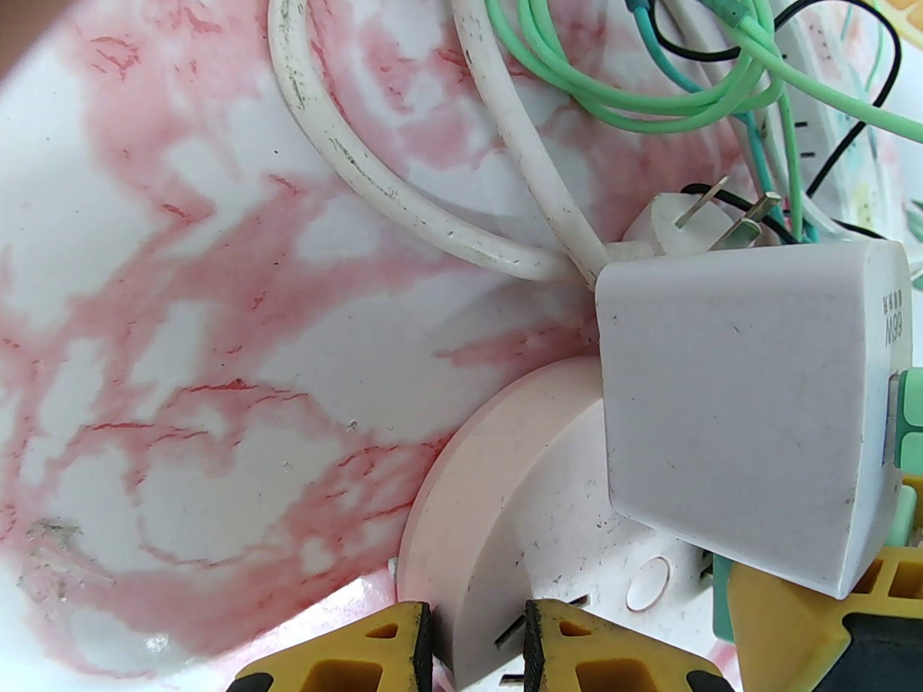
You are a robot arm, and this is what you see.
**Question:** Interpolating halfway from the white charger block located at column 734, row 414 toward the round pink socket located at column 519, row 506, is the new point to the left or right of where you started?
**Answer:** left

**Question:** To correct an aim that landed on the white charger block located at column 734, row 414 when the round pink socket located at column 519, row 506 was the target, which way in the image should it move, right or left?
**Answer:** left

